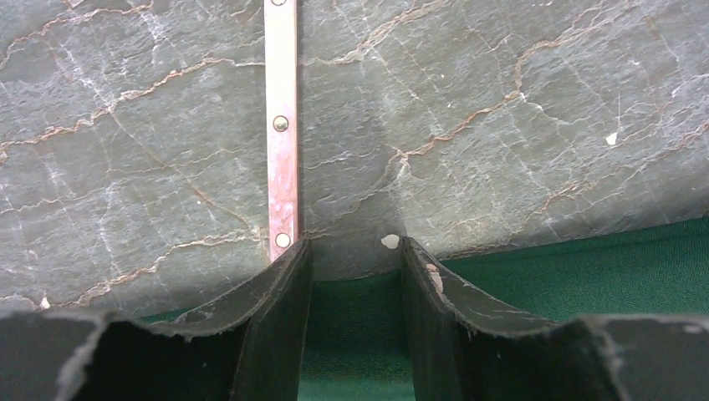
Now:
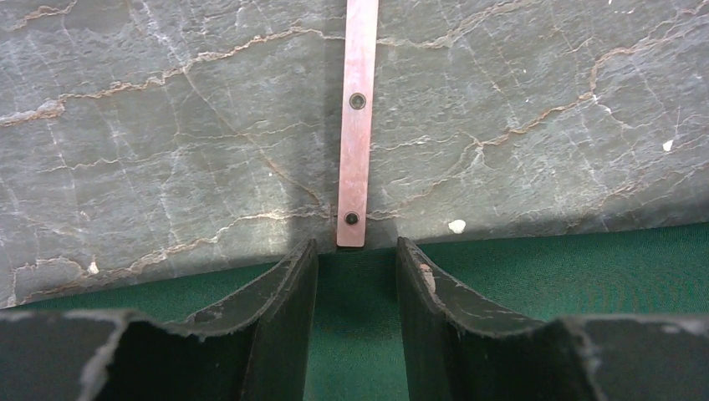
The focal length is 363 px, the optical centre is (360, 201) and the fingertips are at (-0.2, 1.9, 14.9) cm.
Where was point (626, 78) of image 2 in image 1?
[554, 72]
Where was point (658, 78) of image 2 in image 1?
[590, 69]
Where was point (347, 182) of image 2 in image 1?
[276, 203]
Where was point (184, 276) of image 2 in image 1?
[128, 306]
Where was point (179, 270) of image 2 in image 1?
[123, 300]
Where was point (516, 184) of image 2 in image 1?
[448, 193]
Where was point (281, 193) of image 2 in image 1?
[211, 220]
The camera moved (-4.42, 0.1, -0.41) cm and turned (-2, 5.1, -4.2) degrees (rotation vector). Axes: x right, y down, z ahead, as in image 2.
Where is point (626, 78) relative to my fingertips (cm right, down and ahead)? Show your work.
Match in image 1: (554, 72)
Lens distortion: small
Corrected for the turn = (554, 72) rotated by (2, -5.1, 4.2) degrees = (525, 77)
Shift in x = 525 - 626 = -101 px
Pixels from centre = 525 - 360 = 165 px
Depth = (focal length * move right - pixels from centre * move ahead) / shift = (363 * (-4.42) - 165 * (-0.41)) / (-101) = (-1604.46 - (-67.65)) / (-101) = -1536.81 / (-101) = 15.2 cm
Right of the camera ≈ 11.3 cm
Down from the camera ≈ -5.2 cm
Offset = (right, down, depth) - fingertips = (11.3, -5.2, 15.2) - (-0.2, 1.9, 14.9) = (11.5, -7.1, 0.3) cm
Between the fingers? no
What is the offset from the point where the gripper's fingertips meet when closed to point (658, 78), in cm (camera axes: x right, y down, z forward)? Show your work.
Match in image 1: (590, 69)
Lens distortion: small
Corrected for the turn = (590, 69) rotated by (2, -5.1, 4.2) degrees = (558, 77)
Shift in x = 558 - 658 = -100 px
Pixels from centre = 558 - 360 = 198 px
Depth = (focal length * move right - pixels from centre * move ahead) / shift = (363 * (-4.42) - 198 * (-0.41)) / (-100) = (-1604.46 - (-81.18)) / (-100) = -1523.28 / (-100) = 15.2 cm
Right of the camera = (x - centre x) * depth / focal length = (658 - 360) * 15.2 / 363 = 12.5 cm
Down from the camera = (y - centre y) * depth / focal length = (78 - 201) * 15.2 / 363 = -5.2 cm
Offset = (right, down, depth) - fingertips = (12.5, -5.2, 15.2) - (-0.2, 1.9, 14.9) = (12.7, -7.1, 0.3) cm
Between the fingers? no
